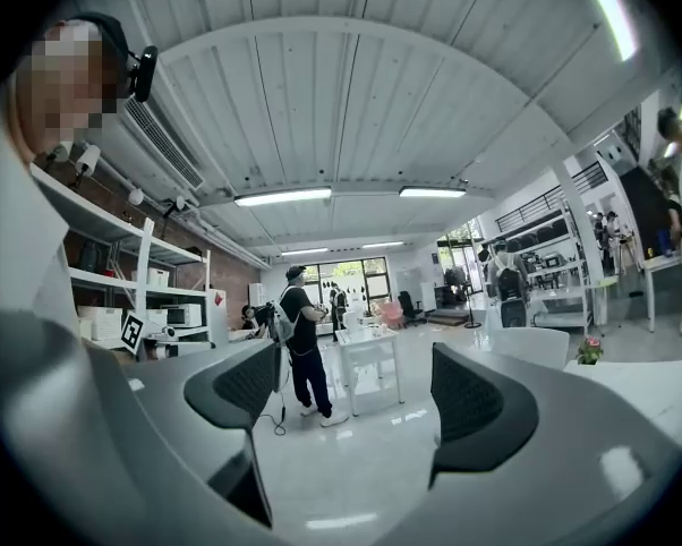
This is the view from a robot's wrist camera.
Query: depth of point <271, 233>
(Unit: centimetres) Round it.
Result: 386 centimetres.
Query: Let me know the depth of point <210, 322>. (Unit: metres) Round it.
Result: 1.84 metres.
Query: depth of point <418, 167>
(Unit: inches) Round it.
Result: 82 inches.
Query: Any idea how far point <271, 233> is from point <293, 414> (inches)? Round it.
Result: 140 inches.
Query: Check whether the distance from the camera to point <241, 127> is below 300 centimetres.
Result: Yes.
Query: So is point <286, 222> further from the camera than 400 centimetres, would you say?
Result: No.
